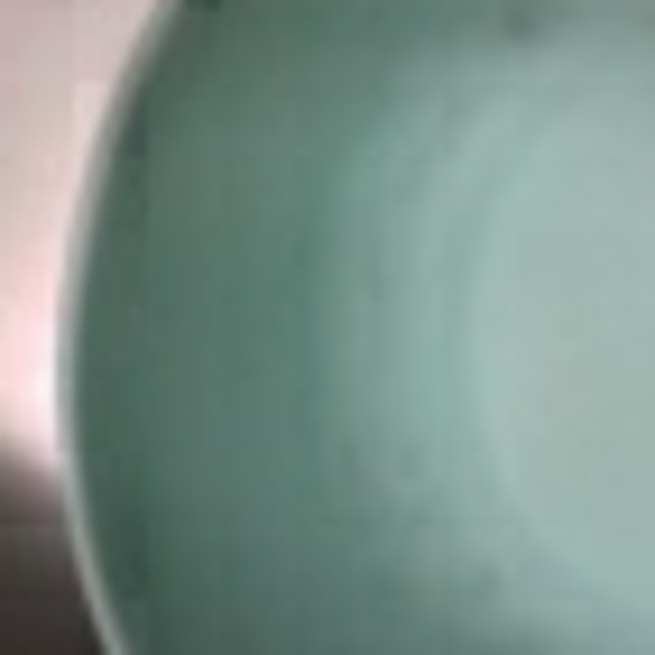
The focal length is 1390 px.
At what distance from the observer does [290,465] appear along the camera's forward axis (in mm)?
152

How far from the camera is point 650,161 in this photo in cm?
15.1

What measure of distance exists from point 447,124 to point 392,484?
0.04m

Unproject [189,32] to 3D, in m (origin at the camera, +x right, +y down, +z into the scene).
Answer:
(-0.011, -0.025, 0.124)

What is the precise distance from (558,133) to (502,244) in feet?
0.04

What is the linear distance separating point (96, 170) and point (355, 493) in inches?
1.90

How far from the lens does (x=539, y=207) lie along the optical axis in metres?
0.15

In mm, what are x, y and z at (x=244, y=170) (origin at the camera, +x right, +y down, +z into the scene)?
(-8, -15, 140)

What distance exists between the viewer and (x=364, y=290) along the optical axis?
0.502 ft

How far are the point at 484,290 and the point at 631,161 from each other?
2.1 centimetres

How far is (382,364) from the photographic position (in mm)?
155

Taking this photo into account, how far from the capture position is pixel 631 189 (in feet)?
0.50

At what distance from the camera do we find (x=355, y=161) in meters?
0.15

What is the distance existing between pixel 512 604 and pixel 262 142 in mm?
59

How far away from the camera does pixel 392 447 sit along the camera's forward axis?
0.16 m

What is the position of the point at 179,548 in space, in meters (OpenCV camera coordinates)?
(-0.015, 0.022, 0.142)

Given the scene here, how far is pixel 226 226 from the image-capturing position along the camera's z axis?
142 mm
